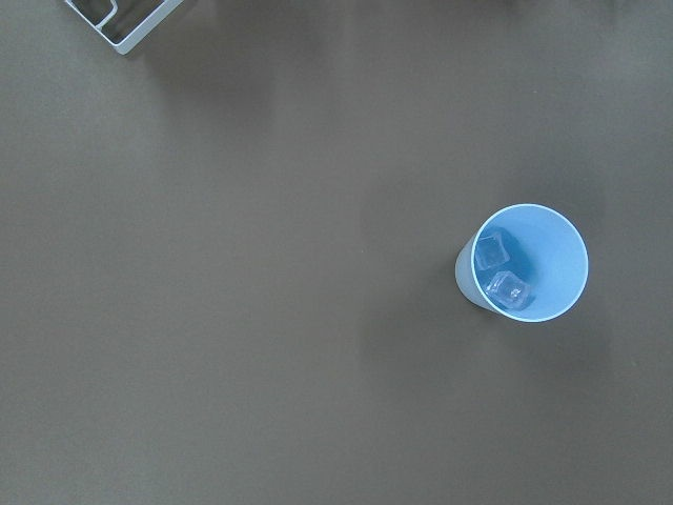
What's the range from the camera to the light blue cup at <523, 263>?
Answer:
approx. 37.5 cm
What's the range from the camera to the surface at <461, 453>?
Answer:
approx. 38.1 cm
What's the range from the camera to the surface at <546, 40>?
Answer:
approx. 42.0 cm
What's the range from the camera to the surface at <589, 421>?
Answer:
approx. 38.6 cm
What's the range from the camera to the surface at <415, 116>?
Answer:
approx. 41.1 cm
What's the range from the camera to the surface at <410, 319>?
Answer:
approx. 39.3 cm
